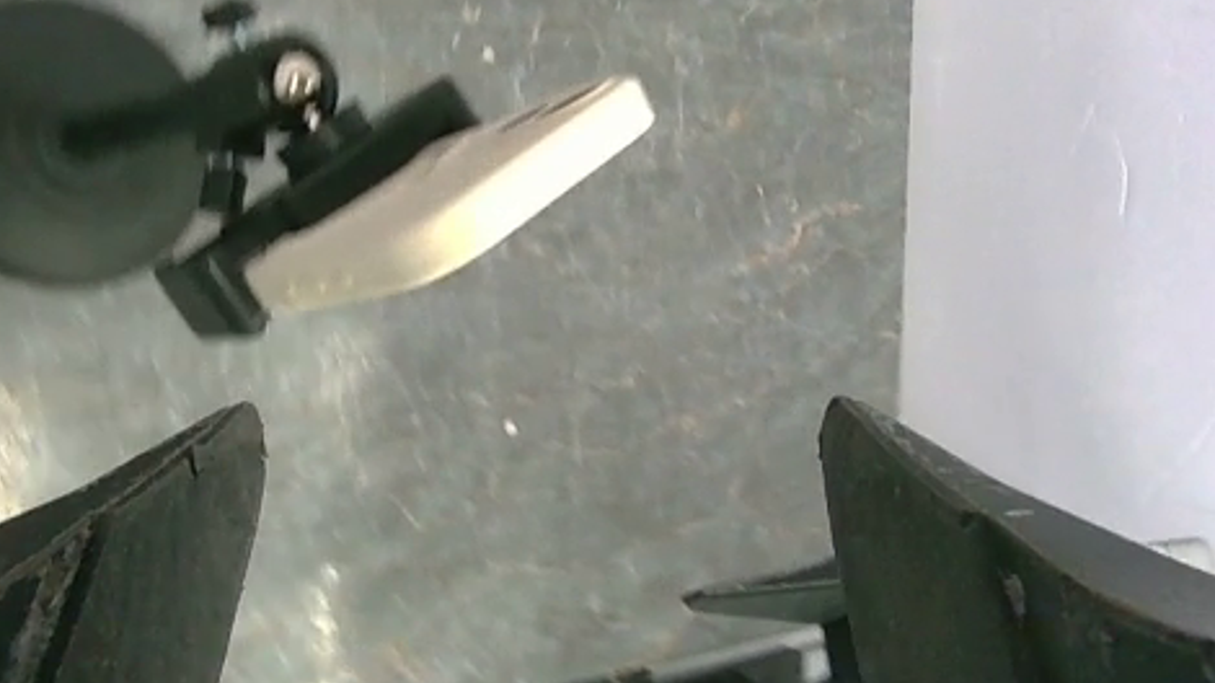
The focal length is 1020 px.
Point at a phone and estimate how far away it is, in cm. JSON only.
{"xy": [476, 184], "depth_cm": 19.4}
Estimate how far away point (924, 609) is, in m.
0.107
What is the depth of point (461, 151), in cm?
23.7
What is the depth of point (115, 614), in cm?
9.8
